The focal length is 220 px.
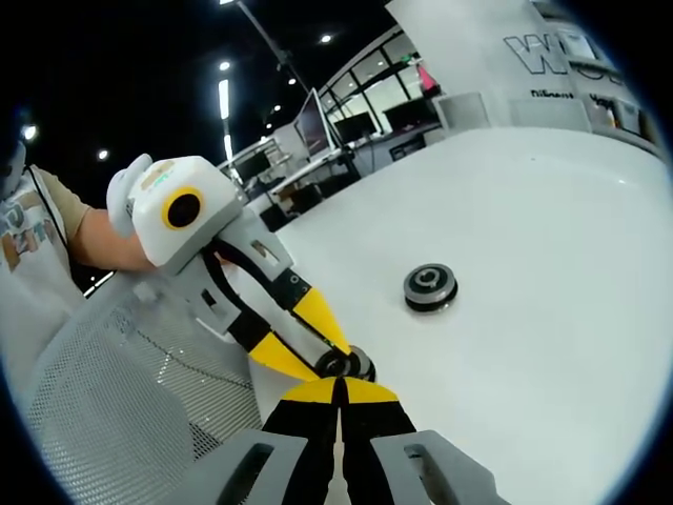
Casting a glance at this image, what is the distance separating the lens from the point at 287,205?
10.288ft

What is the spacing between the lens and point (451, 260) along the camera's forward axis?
193 millimetres

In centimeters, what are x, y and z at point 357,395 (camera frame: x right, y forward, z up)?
(0.8, 8.3, -5.4)

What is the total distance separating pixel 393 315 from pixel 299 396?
11.5 centimetres

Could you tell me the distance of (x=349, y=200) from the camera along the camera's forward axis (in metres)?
0.52

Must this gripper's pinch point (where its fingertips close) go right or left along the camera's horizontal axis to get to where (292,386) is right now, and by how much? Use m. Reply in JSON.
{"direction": "left", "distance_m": 0.041}

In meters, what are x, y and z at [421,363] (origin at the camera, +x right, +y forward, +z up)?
(0.053, 0.129, -0.062)

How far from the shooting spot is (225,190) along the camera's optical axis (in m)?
0.12

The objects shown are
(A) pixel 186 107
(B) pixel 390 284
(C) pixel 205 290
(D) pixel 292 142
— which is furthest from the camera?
(D) pixel 292 142

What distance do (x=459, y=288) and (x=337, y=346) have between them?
10.8 cm

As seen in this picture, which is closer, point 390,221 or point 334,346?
point 334,346

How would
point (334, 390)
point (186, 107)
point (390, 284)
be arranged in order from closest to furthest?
1. point (334, 390)
2. point (390, 284)
3. point (186, 107)

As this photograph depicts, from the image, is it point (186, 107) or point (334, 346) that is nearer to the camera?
point (334, 346)

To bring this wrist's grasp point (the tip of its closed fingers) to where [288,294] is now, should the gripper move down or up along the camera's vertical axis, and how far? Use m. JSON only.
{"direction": "up", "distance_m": 0.045}

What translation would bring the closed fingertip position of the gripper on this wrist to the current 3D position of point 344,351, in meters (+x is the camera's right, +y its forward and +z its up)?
(-0.001, 0.007, 0.009)

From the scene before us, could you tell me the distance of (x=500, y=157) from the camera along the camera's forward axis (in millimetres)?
360

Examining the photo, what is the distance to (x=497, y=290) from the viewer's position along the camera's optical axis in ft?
0.46

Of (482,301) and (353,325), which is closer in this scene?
(482,301)

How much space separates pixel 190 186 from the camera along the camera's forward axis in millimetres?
100

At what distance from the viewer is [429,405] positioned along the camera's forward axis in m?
0.10

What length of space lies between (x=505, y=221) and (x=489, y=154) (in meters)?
0.36

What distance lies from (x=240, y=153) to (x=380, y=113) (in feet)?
9.50

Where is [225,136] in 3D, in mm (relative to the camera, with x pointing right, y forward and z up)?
(-2154, 3298, 2498)

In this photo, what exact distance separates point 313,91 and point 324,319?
71.7 centimetres

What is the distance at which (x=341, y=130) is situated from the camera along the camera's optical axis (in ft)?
7.07

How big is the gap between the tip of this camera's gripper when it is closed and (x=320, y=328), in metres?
0.03

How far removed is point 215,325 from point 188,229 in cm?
6.3
